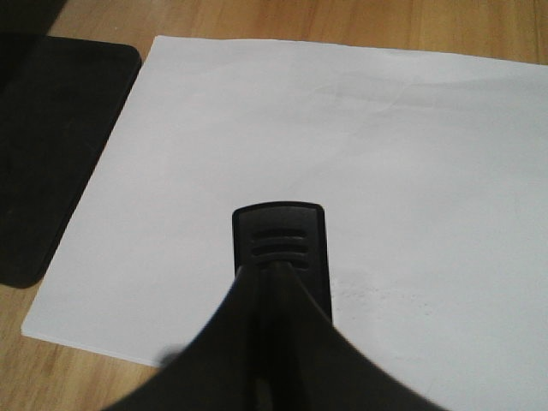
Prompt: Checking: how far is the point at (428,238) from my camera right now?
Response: 220 millimetres from the camera.

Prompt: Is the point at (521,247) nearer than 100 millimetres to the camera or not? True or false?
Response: false

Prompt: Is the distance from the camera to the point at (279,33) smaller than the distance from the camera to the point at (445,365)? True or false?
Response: false

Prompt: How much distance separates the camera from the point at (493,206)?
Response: About 224 millimetres.

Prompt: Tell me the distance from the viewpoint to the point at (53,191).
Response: Its depth is about 265 millimetres.

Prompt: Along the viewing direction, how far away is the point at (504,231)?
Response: I'd estimate 216 millimetres.

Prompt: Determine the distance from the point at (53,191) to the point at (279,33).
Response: Roughly 187 millimetres in a straight line.

